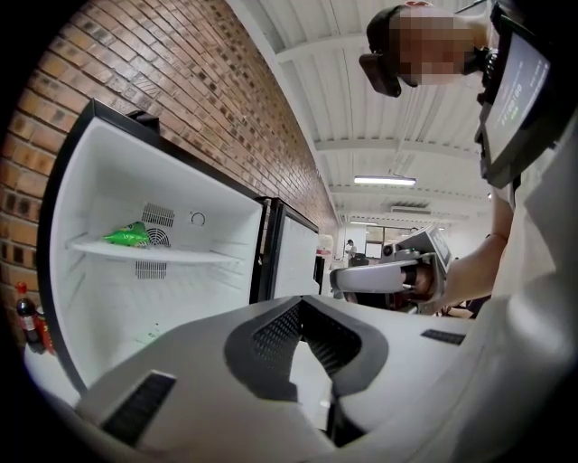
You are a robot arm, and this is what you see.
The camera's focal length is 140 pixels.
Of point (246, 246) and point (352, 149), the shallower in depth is point (246, 246).
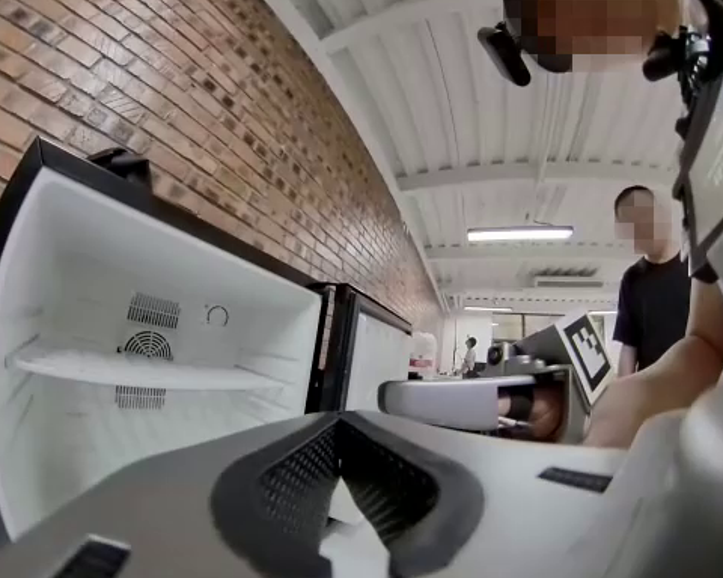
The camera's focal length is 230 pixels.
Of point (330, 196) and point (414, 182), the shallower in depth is point (330, 196).
